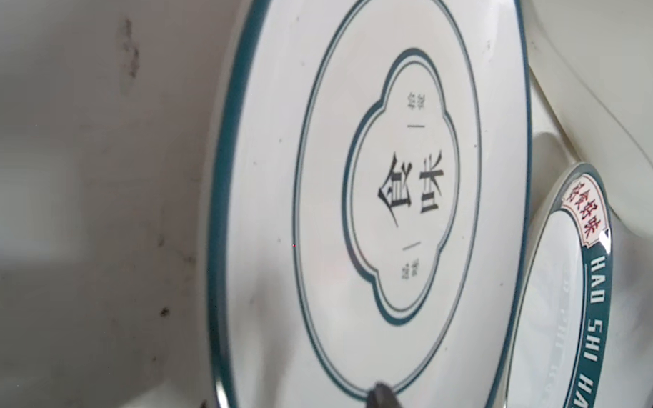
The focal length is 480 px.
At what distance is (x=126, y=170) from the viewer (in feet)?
0.291

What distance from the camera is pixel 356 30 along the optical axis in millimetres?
120

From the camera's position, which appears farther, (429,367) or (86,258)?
(429,367)

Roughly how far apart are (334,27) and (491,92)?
0.315 ft

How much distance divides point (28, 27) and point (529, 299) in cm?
25.6

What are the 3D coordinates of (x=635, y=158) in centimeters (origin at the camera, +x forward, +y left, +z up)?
(26.4, -16.2, 2.5)

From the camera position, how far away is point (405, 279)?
163mm

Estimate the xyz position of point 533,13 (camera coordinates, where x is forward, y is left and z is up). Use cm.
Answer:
(20.0, -8.6, 7.6)

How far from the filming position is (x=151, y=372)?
104 mm

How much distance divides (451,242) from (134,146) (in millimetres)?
128

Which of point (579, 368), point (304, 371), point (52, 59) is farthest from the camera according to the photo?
point (579, 368)

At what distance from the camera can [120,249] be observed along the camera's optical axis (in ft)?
0.302

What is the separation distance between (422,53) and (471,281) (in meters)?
0.091

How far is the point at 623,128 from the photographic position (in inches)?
9.51

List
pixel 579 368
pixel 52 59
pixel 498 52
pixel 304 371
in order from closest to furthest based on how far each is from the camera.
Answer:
pixel 52 59, pixel 304 371, pixel 498 52, pixel 579 368

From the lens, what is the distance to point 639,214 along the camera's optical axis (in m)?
0.347

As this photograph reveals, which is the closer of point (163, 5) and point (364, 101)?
point (163, 5)

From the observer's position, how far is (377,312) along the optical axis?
0.150 m

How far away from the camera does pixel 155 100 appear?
0.293 feet

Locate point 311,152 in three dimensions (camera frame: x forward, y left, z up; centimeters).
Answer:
(11.4, 0.4, 1.2)

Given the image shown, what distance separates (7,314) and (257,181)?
0.048m

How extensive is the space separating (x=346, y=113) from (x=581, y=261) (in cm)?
26.3

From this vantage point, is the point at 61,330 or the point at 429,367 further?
the point at 429,367
